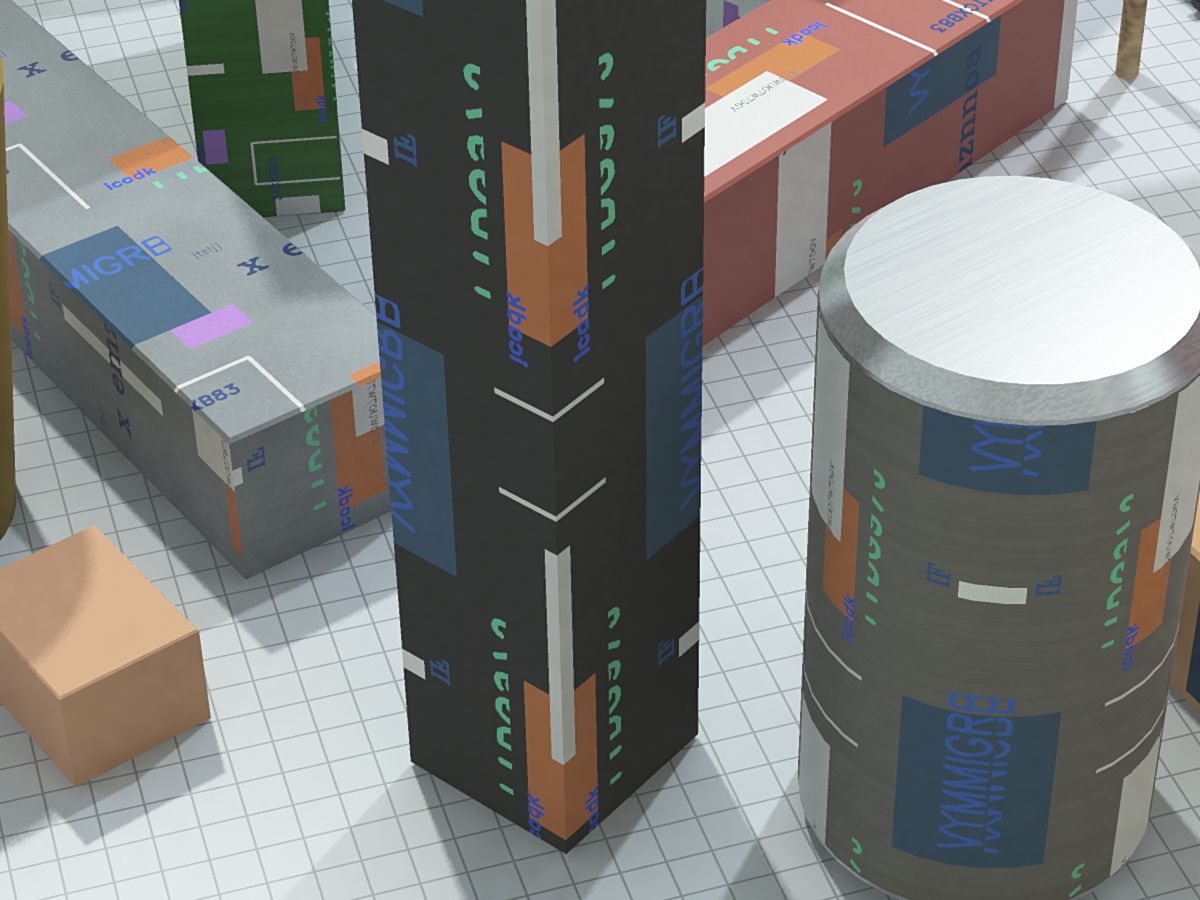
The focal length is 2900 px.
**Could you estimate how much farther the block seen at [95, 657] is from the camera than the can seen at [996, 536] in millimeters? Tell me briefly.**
Something like 83 mm.

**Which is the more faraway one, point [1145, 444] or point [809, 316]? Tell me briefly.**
Farther: point [809, 316]

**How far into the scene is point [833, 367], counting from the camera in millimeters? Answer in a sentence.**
Point [833, 367] sits about 470 mm away.

